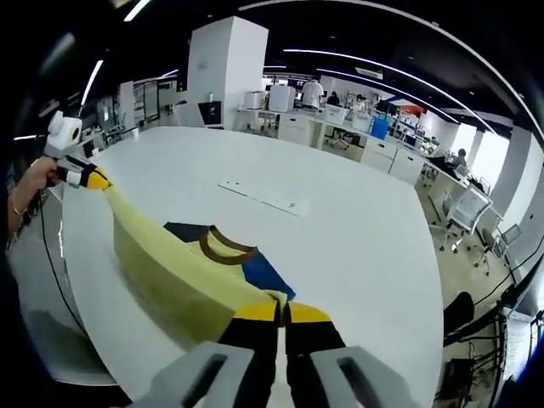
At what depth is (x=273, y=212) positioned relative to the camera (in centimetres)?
46.7

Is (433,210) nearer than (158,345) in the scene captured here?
No

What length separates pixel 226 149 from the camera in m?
0.817

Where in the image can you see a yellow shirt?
[170,272]

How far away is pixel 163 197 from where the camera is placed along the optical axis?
1.548 feet

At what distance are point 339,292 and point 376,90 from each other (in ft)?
22.853

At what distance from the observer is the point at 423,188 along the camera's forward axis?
2802 millimetres

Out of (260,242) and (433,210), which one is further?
(433,210)

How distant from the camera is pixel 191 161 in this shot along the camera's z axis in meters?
0.685

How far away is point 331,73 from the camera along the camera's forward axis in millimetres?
4691

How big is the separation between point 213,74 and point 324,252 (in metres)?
2.987

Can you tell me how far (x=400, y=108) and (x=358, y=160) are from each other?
4.017m

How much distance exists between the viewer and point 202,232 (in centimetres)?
38.1

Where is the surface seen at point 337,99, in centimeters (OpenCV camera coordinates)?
(203.3, -420.6, 506.3)

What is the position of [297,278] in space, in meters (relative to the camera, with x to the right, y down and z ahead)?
(0.034, 0.115, 0.325)

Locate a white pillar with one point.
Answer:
(225,64)

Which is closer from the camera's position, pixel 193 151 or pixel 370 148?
pixel 193 151

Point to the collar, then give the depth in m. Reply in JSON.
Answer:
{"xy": [223, 248], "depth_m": 0.354}

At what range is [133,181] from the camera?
1.764ft

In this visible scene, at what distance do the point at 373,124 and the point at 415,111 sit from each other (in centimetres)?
494.6
